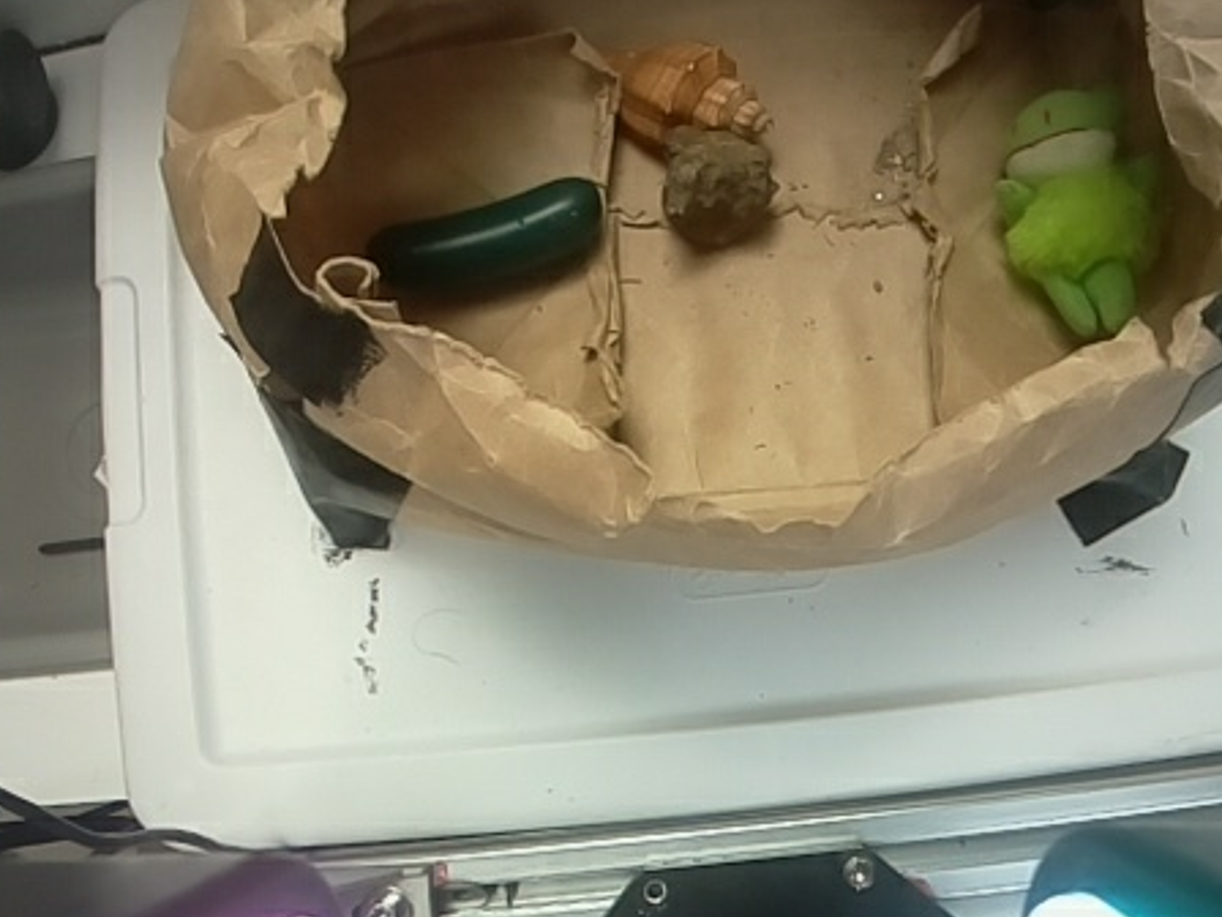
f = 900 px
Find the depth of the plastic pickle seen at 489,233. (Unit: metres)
0.269 m
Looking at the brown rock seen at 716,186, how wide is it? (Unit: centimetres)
3.4 cm
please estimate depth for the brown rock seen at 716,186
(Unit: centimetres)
26.4 cm
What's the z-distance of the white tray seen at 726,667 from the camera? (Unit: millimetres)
283 mm
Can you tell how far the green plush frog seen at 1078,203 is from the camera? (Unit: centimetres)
25.9 cm
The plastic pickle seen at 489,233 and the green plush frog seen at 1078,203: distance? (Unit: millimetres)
176 mm
